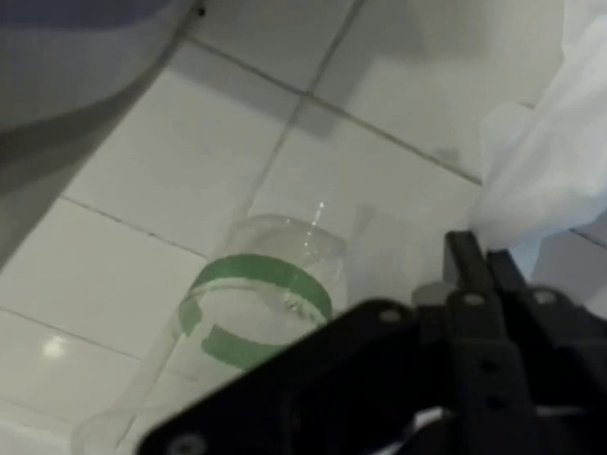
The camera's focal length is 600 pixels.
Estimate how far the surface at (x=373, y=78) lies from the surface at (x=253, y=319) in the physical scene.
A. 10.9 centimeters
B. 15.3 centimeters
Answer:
A
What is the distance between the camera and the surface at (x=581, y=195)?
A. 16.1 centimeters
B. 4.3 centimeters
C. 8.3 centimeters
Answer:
A
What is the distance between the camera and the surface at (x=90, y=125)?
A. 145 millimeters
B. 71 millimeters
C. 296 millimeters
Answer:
A
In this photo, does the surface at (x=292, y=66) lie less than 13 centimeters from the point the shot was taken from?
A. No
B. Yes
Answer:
A
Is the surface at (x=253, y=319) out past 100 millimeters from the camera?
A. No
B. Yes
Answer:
B
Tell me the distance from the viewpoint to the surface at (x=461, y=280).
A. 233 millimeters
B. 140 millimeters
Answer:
B
